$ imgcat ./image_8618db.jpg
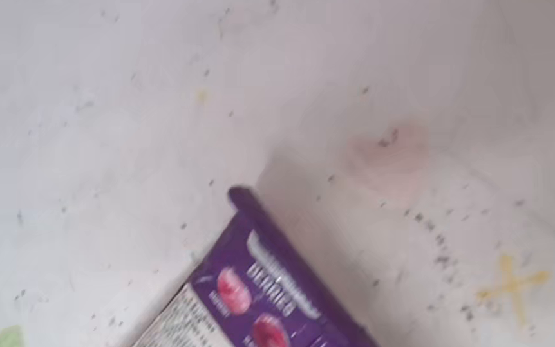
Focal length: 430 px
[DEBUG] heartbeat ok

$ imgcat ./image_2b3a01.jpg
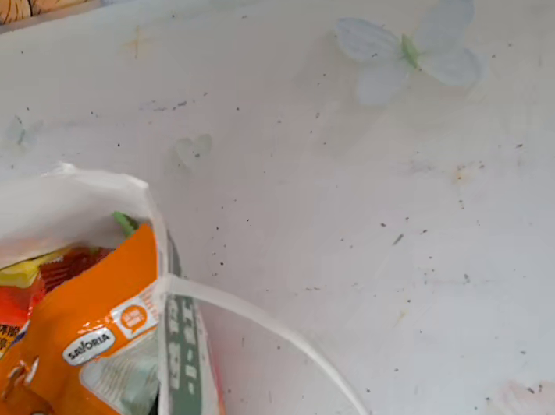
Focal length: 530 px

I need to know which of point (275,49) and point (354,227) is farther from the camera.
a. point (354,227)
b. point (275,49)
b. point (275,49)
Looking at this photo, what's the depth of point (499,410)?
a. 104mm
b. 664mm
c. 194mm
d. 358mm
d. 358mm
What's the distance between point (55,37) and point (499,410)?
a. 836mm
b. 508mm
b. 508mm
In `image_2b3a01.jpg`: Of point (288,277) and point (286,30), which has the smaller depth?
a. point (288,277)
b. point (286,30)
a. point (288,277)
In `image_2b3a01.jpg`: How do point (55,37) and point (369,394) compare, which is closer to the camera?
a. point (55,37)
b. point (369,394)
b. point (369,394)
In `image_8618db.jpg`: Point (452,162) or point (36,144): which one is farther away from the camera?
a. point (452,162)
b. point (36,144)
b. point (36,144)
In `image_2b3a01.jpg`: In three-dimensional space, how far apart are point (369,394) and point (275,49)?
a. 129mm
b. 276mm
b. 276mm
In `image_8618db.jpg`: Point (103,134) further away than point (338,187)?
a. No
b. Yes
b. Yes
